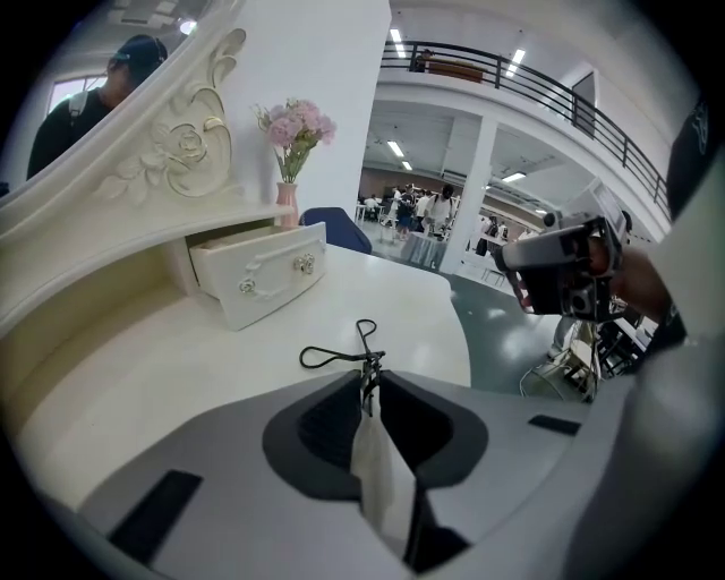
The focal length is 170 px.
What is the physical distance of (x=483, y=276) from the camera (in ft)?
8.31

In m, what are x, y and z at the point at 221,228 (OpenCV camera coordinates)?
(-0.169, -0.074, 0.161)

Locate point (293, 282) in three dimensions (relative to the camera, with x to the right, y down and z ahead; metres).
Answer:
(-0.079, -0.009, 0.183)

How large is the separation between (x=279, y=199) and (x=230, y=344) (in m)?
0.32

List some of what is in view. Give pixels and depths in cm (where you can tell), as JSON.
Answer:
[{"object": "small vanity drawer", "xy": [259, 272], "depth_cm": 14.1}, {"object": "black wire eyelash curler", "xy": [339, 354]}]

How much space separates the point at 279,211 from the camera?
22.5cm

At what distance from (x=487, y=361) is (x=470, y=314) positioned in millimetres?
642

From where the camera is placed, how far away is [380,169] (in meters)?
3.65

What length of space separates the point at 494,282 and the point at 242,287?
3.35m

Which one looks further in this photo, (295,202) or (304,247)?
(295,202)

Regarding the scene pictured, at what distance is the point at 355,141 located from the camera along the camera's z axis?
601mm

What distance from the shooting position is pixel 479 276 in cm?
253.3

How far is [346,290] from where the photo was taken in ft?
0.76

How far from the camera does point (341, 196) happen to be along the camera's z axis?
2.240 ft

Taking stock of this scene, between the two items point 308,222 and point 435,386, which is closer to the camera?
point 435,386

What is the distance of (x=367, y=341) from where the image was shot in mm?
161

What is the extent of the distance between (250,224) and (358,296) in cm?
18.3

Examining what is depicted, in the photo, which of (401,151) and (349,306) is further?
(401,151)
